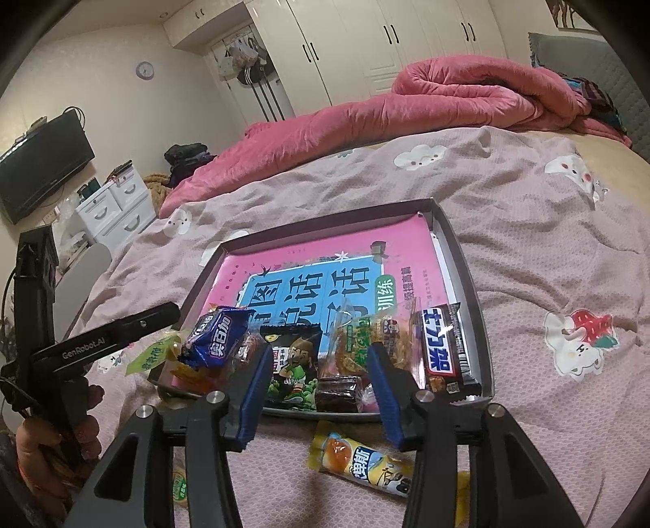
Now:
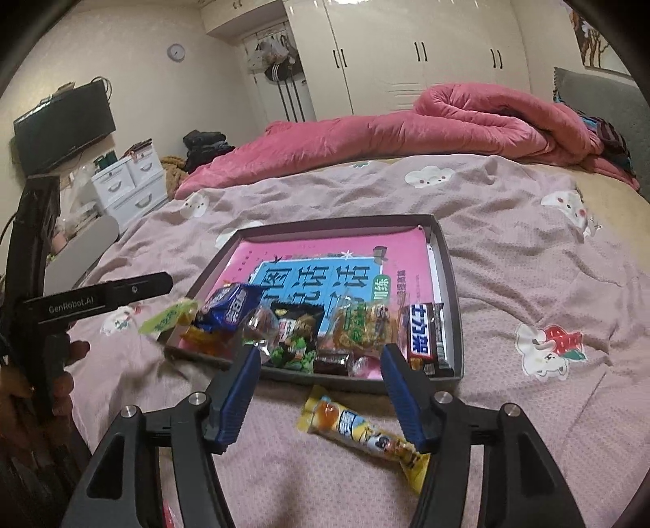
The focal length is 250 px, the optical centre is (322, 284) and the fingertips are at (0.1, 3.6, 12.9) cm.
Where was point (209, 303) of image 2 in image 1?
[191, 336]
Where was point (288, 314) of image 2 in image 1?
[280, 339]
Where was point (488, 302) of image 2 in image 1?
[510, 293]
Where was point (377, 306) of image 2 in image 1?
[383, 319]
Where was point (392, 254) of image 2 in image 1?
[393, 249]
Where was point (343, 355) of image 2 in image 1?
[350, 385]
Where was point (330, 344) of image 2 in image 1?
[332, 368]
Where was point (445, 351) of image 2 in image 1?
[469, 363]
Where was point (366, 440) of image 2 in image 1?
[385, 484]
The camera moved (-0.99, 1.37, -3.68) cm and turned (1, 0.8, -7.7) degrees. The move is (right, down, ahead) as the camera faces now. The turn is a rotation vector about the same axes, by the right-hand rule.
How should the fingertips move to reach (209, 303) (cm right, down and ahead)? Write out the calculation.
In image 1: (191, 336)
Lens distortion: too large to triangulate
Depth ≈ 22.6 cm
Right of the camera ≈ -11.0 cm
Down from the camera ≈ 1.9 cm
From the fingertips = (right, down, depth) - fingertips = (-11.0, 1.9, 22.6) - (0.1, 3.6, 12.9) = (-11.1, -1.7, 9.7) cm
Between the fingers? no
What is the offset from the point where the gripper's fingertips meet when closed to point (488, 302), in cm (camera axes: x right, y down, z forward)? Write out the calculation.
In image 1: (510, 293)
Lens distortion: too large to triangulate
Depth ≈ 20.6 cm
Right of the camera ≈ 16.4 cm
Down from the camera ≈ 1.8 cm
From the fingertips = (right, down, depth) - fingertips = (16.4, 1.8, 20.6) - (0.1, 3.6, 12.9) = (16.3, -1.8, 7.7) cm
Between the fingers? no
